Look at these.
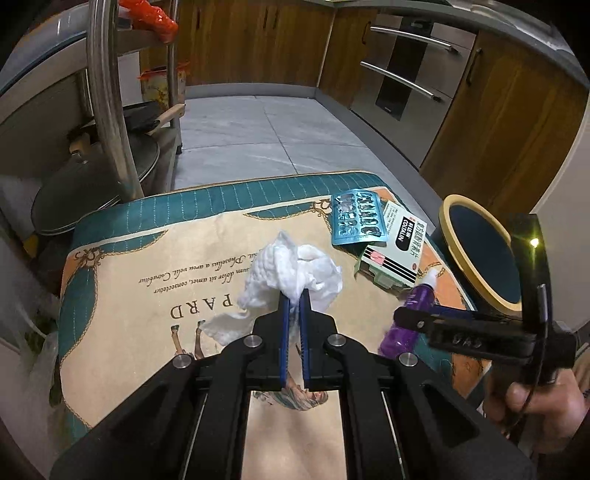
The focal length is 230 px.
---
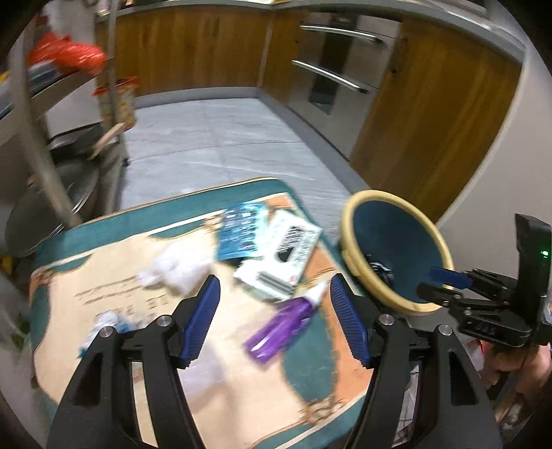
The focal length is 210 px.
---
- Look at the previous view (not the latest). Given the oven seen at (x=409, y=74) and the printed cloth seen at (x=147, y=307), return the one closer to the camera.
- It looks like the printed cloth is nearer.
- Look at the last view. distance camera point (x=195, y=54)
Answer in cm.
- The camera is 97.7 cm from point (x=195, y=54).
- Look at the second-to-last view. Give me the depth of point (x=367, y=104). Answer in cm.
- 92.2 cm from the camera.
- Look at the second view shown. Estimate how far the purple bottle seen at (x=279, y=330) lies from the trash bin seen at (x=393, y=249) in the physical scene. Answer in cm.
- Around 38.1 cm.
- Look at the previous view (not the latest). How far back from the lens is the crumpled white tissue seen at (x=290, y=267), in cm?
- That's 11.5 cm.
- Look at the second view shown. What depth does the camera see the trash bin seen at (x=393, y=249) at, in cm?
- That's 44.9 cm.
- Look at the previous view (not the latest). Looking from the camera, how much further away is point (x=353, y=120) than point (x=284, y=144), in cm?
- Depth difference is 19.2 cm.
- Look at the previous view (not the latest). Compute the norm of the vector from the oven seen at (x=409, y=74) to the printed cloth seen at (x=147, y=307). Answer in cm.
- Just about 103.6 cm.
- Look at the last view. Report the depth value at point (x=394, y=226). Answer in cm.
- I'd estimate 41.9 cm.
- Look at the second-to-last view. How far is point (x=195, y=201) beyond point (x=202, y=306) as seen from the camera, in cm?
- Approximately 7.6 cm.
